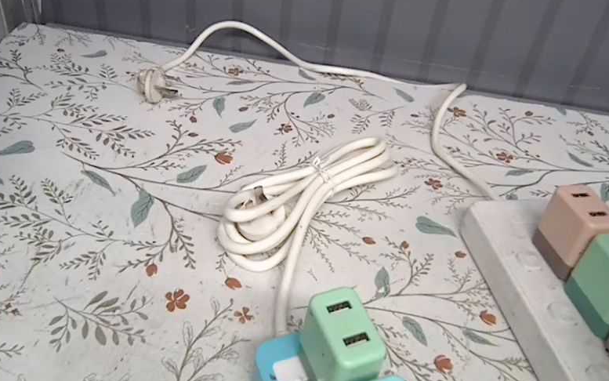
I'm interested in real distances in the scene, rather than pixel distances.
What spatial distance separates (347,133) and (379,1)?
175 millimetres

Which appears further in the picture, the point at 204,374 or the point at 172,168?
the point at 172,168

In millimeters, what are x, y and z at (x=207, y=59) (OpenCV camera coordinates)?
(-109, -136, 586)

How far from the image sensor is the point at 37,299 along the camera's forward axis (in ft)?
1.081

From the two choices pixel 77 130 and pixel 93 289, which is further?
pixel 77 130

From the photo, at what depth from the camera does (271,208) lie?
0.365m

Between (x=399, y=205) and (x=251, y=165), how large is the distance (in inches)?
5.09

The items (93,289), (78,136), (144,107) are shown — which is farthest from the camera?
(144,107)

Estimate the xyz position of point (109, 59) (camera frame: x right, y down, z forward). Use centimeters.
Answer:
(-21.2, -13.1, 56.2)

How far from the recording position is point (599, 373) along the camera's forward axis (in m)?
0.303

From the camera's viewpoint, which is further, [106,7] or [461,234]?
[106,7]

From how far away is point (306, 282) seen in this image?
36.8 cm

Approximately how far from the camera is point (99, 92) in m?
0.513

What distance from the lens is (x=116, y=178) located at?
0.425m

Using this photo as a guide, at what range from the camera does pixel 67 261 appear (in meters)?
0.355

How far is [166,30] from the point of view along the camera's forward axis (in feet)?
2.121

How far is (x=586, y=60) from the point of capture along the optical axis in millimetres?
608

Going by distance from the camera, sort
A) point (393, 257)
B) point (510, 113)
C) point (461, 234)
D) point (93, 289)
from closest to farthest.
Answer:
point (93, 289) → point (393, 257) → point (461, 234) → point (510, 113)

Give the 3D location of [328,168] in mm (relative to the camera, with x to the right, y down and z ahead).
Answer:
(17, -16, 419)

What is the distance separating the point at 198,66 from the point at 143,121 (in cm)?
11.2

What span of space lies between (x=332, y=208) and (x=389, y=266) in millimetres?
68

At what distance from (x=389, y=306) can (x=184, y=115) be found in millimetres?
263

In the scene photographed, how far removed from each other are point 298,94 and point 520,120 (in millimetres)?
233
